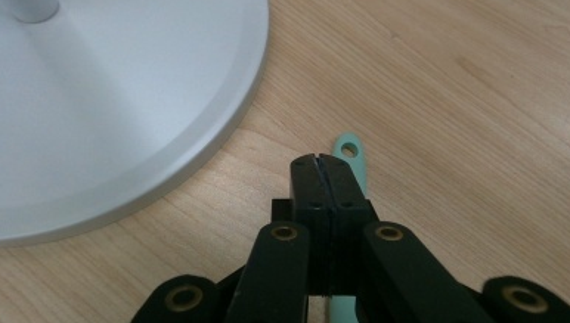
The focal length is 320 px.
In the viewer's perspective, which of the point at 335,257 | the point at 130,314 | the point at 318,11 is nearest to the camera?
the point at 335,257

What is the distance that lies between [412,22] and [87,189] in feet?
0.578

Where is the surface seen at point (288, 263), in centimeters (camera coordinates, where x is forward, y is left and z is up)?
(6.1, -0.1, -1.9)

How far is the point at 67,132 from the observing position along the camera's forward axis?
0.130 m

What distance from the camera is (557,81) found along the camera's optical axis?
16.6cm

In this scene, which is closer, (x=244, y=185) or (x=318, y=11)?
(x=244, y=185)

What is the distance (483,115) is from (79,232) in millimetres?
187

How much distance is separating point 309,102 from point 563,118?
12.9 cm

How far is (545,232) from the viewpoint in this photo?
0.138 metres

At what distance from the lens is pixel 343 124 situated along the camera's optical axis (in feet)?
0.490

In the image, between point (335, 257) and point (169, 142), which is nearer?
point (335, 257)

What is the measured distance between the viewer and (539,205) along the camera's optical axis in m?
0.142

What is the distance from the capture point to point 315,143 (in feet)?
0.476

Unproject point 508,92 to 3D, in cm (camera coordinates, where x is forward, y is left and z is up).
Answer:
(16.2, -11.5, 3.6)

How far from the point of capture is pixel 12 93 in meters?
0.134

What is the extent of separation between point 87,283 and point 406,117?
15.2cm

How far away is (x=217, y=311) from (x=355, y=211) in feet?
0.123

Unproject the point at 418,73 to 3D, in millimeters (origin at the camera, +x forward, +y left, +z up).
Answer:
(162, -68, 45)

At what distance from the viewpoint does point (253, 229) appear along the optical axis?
0.428ft

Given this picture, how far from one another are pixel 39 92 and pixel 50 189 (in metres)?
0.044

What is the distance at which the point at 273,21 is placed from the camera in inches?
6.58

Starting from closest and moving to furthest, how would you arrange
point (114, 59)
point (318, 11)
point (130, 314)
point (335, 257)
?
1. point (335, 257)
2. point (130, 314)
3. point (114, 59)
4. point (318, 11)

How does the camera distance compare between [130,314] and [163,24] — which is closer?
[130,314]
